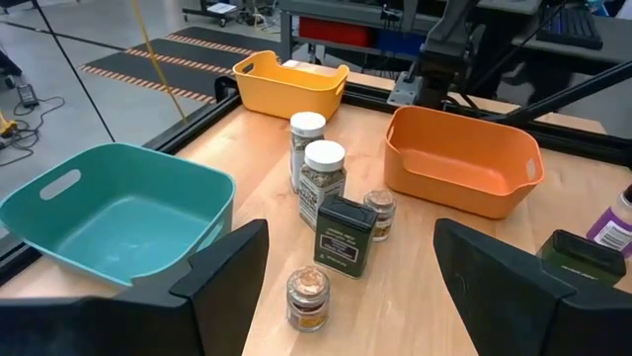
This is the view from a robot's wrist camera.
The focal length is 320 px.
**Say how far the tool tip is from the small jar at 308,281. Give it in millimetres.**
189

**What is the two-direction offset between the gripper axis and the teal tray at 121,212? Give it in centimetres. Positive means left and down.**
[+26.3, +12.1]

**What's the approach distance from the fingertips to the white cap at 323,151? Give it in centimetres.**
26.4

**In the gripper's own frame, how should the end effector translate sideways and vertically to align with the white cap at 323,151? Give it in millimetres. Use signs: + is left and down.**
[+5, +39]

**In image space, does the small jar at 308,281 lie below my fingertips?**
yes

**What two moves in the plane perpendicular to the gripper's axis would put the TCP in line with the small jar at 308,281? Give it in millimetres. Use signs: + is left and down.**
[+19, +125]

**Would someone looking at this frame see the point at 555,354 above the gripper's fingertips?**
no

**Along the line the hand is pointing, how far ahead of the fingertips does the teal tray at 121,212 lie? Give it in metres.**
0.272

